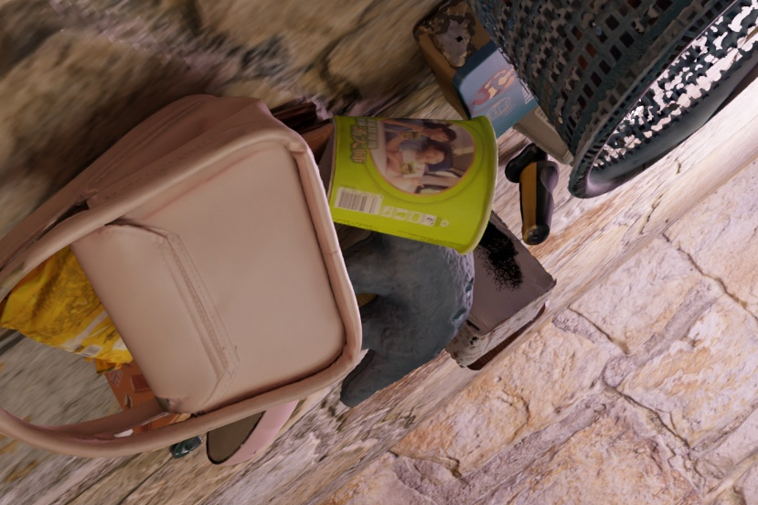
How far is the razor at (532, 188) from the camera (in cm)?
100.0
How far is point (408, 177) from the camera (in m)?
0.601
